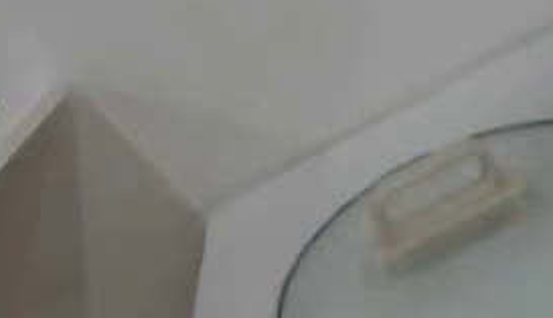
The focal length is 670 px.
Q: I'm wondering how far the surface at (189, 82) is from the surface at (337, 5). Report lengths in m. Use a full sentence.
A: Taking depth into account, the surface at (337, 5) and the surface at (189, 82) are 0.169 meters apart.
Q: How far back from the lens is the surface at (422, 102), in m? Use a full sentence.
A: The depth of the surface at (422, 102) is 0.687 meters.
Q: Estimate the distance from the camera to the surface at (191, 227). Report lengths in m. Use a full sentence.
A: The surface at (191, 227) appears at a camera distance of 0.762 meters.
Q: Which is farther away in this picture, the surface at (331, 274) or the surface at (189, 82)? Use a full sentence.
A: Of the surface at (331, 274) and the surface at (189, 82), the one farther from the camera is the surface at (189, 82).
Q: What's the range from the camera to the surface at (452, 9), in m? Use a full sentence.
A: The surface at (452, 9) is at a depth of 0.667 meters.
Q: Estimate how far from the lens the surface at (337, 5) is. Report lengths in m. Use a full sentence.
A: The surface at (337, 5) appears at a camera distance of 0.668 meters.
Q: Give me the range from the camera to the surface at (310, 96). Report lengths in m. Use a full sentence.
A: The depth of the surface at (310, 96) is 0.703 meters.
